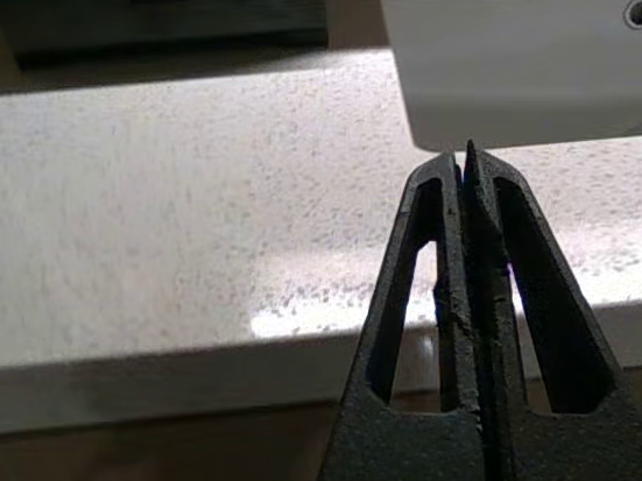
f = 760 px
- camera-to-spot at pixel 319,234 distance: 368 millimeters
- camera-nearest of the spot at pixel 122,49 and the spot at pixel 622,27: the spot at pixel 122,49
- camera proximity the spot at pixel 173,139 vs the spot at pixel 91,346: the spot at pixel 91,346
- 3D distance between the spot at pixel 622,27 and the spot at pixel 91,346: 563 millimeters
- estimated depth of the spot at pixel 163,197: 407 millimeters
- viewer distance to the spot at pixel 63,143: 461 millimeters
